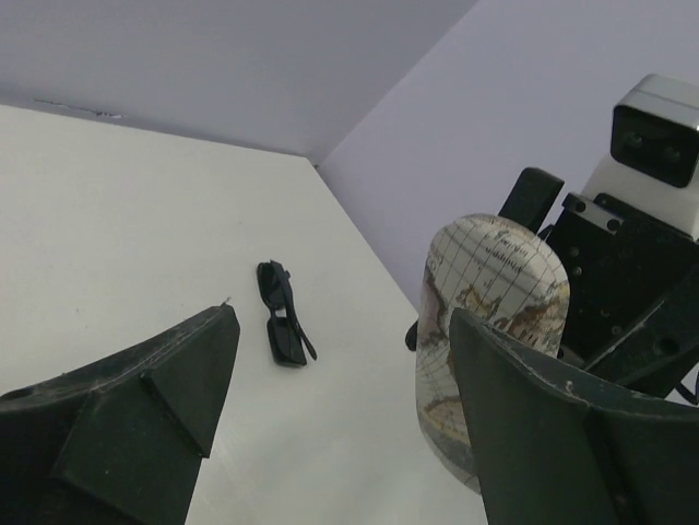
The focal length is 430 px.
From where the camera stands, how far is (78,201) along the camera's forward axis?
1.352 feet

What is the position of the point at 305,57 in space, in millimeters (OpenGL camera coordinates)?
(-74, 317, -644)

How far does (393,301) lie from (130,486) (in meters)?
0.70

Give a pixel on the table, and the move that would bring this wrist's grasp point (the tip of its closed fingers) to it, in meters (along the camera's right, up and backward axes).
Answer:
(110, 197), offset (-0.251, 0.089, -0.296)

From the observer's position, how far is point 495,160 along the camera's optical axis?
2.548 ft

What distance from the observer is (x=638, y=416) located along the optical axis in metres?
0.05

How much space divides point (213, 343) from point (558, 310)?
0.382 ft

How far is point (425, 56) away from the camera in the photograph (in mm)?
825

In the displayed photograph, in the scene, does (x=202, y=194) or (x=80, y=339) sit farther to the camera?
(x=202, y=194)

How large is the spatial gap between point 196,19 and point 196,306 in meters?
0.33

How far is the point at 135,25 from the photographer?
1.490 ft

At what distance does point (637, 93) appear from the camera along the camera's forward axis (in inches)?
7.66

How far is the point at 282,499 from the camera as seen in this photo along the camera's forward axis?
0.38m

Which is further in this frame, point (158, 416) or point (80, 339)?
point (80, 339)

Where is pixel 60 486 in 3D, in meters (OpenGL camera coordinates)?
(-0.045, -0.033, -0.064)

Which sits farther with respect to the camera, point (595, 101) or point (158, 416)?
point (595, 101)

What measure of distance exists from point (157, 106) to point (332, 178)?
0.44 m

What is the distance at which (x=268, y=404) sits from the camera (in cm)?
42.7
